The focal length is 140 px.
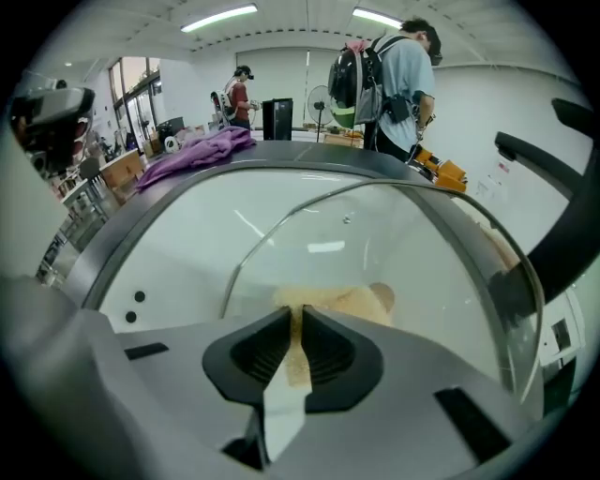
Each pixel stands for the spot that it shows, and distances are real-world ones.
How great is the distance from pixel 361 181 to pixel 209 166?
221 mm

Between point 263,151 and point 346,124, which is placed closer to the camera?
point 263,151

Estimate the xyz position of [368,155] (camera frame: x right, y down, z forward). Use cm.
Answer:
(15.4, -18.9, 27.5)

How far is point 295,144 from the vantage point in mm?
273

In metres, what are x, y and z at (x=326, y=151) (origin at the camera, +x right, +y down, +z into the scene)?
(0.052, -0.172, 0.251)

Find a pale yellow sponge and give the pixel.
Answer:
(323, 302)

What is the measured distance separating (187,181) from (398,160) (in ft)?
1.437

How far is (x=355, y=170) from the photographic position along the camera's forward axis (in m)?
0.199

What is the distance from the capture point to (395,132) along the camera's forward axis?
54.3cm

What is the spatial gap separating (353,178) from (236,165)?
17.1 cm

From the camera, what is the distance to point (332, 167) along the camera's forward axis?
0.197m

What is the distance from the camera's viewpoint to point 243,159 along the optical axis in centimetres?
18.6

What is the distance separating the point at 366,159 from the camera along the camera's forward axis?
0.242 m

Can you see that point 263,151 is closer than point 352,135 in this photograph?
Yes

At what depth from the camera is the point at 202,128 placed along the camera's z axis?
301.9 cm

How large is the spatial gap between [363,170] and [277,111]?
2420 mm

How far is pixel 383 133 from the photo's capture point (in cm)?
57.5
